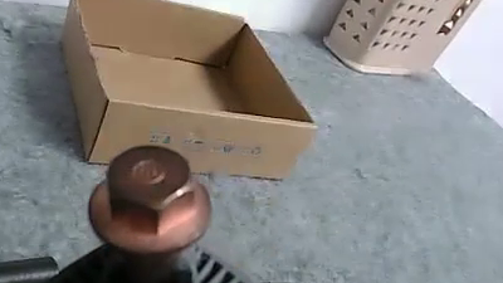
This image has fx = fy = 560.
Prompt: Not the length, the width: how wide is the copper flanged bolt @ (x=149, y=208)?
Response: Width-wise, the copper flanged bolt @ (x=149, y=208) comes in at 2.3cm.

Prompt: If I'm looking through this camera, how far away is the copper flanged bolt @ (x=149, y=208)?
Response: The distance from the camera to the copper flanged bolt @ (x=149, y=208) is 9.8cm.

